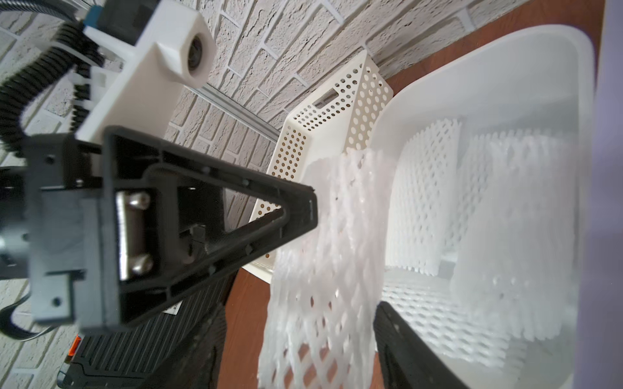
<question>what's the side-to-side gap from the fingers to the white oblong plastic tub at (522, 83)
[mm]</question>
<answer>right by 183 millimetres</answer>
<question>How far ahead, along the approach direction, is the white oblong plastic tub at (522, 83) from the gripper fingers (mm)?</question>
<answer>approx. 139 millimetres</answer>
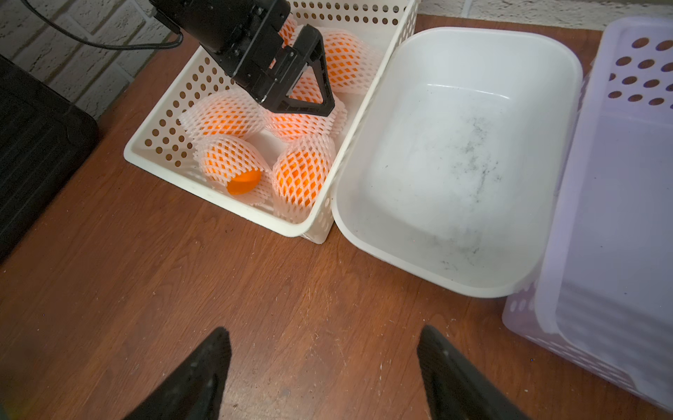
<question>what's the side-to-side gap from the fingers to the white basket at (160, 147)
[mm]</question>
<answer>left by 218 millimetres</answer>
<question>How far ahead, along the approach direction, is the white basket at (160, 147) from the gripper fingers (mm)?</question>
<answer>approx. 244 millimetres</answer>
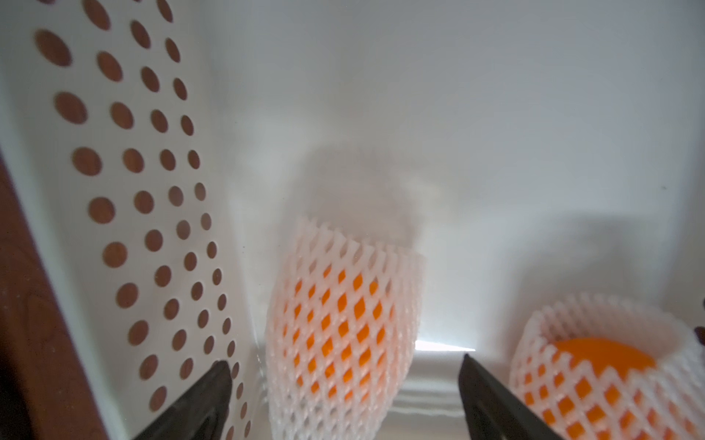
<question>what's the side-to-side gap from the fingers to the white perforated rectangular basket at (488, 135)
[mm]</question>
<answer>right by 70 millimetres</answer>
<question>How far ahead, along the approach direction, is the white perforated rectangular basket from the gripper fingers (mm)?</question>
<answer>approx. 67 millimetres</answer>
